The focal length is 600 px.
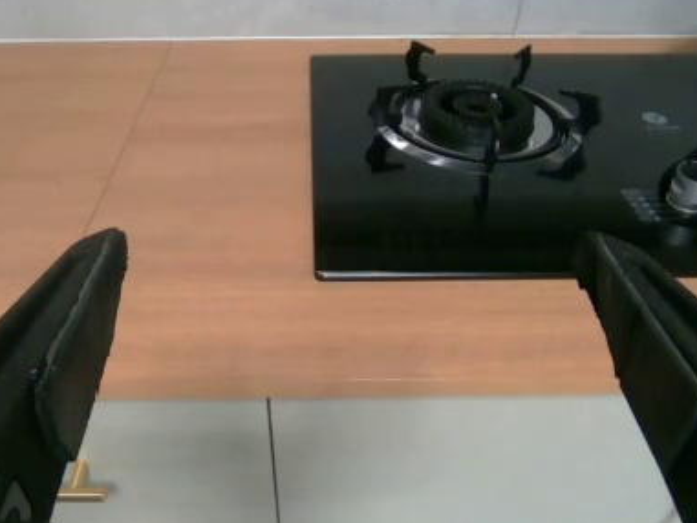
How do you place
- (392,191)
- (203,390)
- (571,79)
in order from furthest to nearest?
(571,79) → (392,191) → (203,390)

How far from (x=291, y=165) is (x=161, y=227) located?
14.6 centimetres

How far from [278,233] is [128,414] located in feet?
0.609

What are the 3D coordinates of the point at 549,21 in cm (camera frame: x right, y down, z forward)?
(28.5, -34.3, 87.5)

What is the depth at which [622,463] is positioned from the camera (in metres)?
0.523

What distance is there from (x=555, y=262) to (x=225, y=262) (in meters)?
0.263

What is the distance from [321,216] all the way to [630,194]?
0.951 ft

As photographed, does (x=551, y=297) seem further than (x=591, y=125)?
No

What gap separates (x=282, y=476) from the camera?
1.726 ft

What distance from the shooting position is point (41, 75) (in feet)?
2.350

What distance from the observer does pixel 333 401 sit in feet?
1.428

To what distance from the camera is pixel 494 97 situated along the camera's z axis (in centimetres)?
68.3

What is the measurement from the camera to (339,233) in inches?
19.94

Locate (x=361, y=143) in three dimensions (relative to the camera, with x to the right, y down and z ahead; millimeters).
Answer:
(13, -121, 617)

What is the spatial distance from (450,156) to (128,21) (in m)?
0.513

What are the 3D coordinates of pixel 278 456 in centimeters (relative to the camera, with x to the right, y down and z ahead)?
(-5.8, 16.1, 49.6)

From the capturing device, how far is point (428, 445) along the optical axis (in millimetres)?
499

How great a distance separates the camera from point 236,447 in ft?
1.579

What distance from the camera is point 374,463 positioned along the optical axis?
51.9 centimetres

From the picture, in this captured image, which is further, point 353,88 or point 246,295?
point 353,88

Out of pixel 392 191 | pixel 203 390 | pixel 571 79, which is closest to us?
pixel 203 390

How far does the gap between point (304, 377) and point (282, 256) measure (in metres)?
0.119
